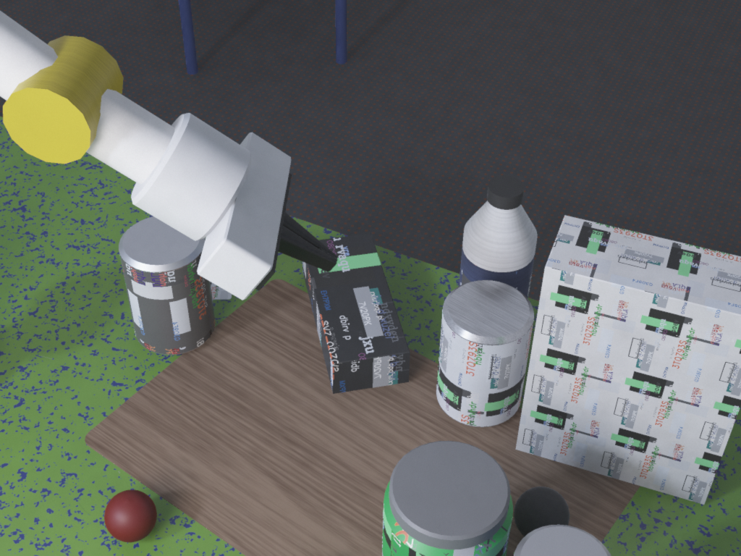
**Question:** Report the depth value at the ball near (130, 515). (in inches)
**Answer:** 32.4 in

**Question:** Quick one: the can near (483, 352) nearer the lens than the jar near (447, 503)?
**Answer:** No

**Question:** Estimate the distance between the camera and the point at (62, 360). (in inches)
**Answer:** 38.8 in

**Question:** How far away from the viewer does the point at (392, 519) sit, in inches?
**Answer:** 29.1 in

